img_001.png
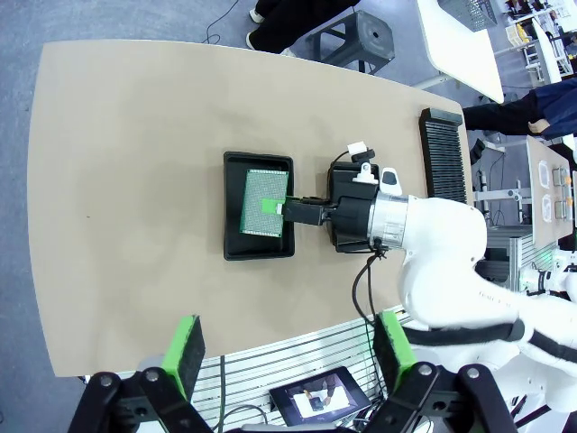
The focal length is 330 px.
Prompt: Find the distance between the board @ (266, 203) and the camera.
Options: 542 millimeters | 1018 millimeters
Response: 542 millimeters

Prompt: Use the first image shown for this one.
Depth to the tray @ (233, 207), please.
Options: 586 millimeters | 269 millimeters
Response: 586 millimeters

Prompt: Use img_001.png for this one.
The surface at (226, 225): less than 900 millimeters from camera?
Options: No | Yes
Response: Yes

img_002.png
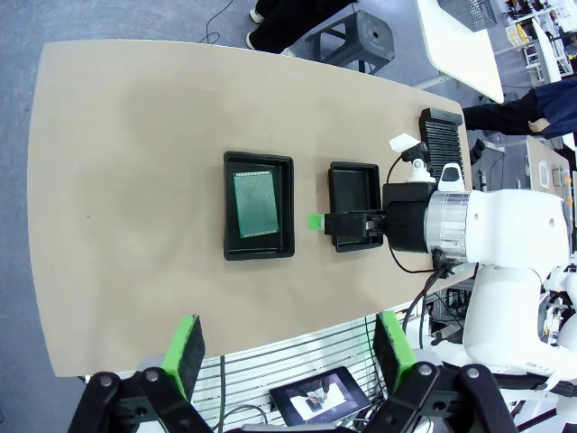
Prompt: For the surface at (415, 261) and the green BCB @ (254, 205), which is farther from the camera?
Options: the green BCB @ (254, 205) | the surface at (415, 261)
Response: the surface at (415, 261)

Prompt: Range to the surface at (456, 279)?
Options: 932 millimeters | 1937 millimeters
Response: 932 millimeters

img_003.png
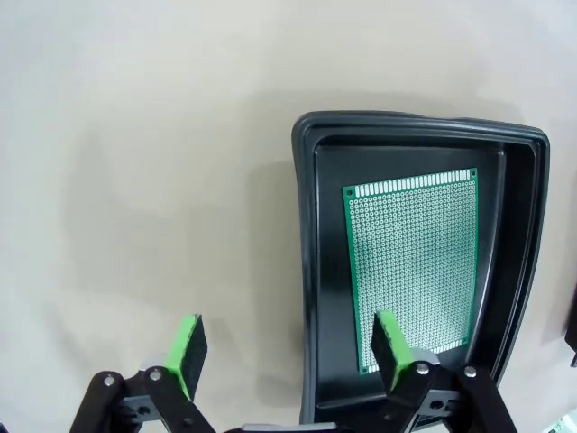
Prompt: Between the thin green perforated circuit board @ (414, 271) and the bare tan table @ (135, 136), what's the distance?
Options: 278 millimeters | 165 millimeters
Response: 165 millimeters

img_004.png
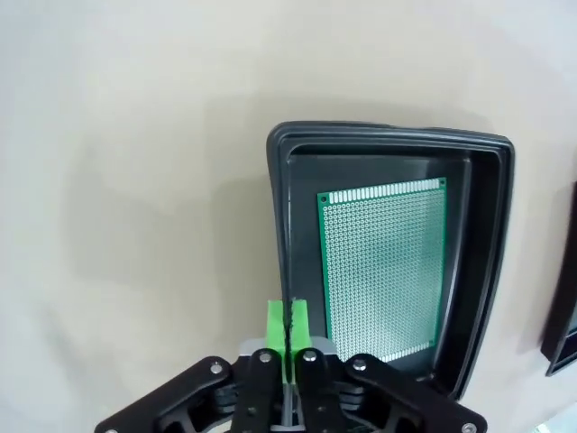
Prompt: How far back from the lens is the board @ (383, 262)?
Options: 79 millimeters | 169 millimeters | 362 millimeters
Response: 169 millimeters

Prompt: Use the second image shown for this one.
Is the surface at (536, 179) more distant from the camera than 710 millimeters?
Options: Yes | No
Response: Yes

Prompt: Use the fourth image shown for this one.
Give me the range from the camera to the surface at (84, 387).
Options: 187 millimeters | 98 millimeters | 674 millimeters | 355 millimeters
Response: 187 millimeters

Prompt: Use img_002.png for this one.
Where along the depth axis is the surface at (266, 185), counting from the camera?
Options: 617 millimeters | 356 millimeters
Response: 617 millimeters

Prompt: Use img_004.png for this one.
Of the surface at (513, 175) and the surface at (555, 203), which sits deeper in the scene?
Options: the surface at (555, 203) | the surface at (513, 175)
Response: the surface at (555, 203)

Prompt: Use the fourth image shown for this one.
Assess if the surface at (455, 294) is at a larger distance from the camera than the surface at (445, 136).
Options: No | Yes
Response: Yes

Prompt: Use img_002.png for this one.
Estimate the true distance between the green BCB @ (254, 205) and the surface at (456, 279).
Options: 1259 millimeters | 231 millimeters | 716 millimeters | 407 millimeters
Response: 716 millimeters

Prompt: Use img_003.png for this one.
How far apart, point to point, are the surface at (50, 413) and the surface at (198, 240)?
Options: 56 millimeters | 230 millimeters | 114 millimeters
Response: 230 millimeters

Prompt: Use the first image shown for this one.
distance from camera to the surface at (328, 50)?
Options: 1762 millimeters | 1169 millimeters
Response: 1762 millimeters

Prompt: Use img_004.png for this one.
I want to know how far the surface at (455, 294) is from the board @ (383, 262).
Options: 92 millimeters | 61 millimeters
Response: 61 millimeters

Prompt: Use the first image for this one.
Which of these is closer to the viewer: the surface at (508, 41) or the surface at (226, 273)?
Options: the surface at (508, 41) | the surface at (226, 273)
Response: the surface at (226, 273)

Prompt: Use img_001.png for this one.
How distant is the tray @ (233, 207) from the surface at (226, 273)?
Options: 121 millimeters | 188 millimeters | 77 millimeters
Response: 121 millimeters

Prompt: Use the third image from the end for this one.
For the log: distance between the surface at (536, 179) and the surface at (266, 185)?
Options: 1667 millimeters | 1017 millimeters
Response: 1667 millimeters

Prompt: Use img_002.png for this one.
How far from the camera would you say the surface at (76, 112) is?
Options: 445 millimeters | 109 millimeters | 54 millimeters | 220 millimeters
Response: 445 millimeters

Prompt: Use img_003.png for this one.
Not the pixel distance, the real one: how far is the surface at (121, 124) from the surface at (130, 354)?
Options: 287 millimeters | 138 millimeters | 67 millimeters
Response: 138 millimeters

